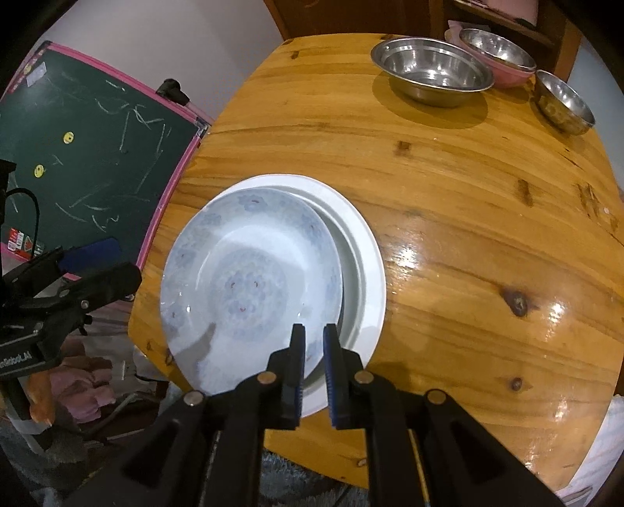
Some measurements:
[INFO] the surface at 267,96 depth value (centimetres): 28.9
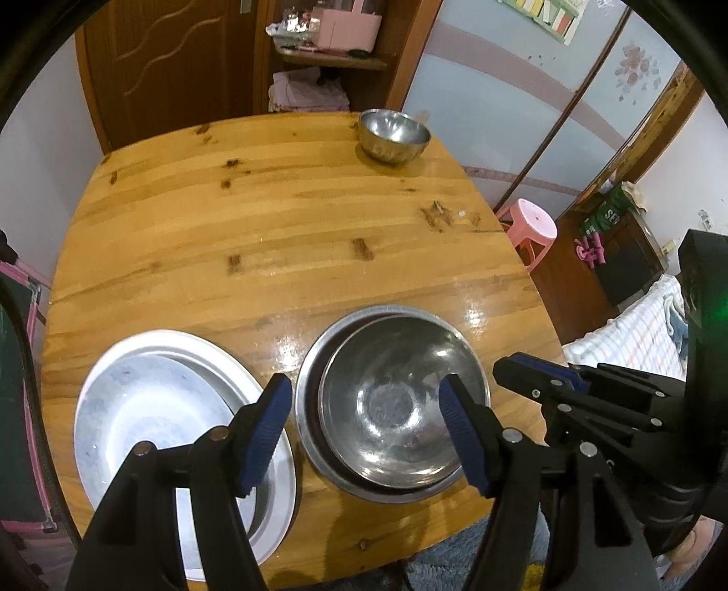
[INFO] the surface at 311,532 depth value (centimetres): 17.4
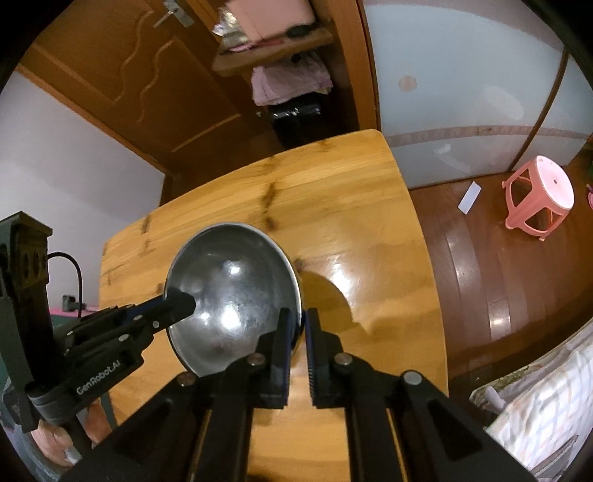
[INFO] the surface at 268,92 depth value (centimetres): 63.0
